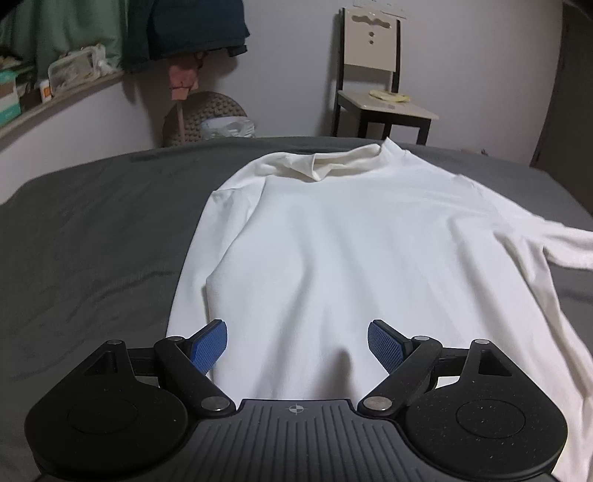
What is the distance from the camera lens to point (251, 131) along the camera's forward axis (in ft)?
3.891

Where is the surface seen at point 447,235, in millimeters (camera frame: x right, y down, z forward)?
(165, -24, 264)

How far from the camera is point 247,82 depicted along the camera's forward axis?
1281mm

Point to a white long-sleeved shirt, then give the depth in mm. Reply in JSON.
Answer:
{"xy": [351, 240], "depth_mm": 250}

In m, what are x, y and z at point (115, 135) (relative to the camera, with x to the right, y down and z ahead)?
(-0.716, -0.493, 0.857)

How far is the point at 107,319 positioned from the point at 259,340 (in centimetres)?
12.2

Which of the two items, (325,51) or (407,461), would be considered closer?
(407,461)

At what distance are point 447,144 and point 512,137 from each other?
0.682 metres

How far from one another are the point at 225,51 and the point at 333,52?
0.583 meters

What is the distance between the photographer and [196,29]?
75.9cm

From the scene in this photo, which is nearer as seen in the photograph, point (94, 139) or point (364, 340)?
point (364, 340)

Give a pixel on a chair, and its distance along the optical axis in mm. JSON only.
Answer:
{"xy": [382, 100], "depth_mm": 1168}

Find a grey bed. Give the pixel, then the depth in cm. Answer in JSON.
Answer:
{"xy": [92, 240], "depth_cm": 24.0}

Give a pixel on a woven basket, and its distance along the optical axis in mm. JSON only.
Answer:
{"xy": [206, 114], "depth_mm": 1274}

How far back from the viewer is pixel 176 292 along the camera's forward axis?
7.74 inches

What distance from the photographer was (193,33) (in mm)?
767

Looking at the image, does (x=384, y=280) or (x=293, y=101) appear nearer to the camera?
(x=384, y=280)

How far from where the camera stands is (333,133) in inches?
59.08

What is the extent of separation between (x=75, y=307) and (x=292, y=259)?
19.6 centimetres

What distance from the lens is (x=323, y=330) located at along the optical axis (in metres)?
0.182

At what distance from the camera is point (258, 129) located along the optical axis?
58.50 inches
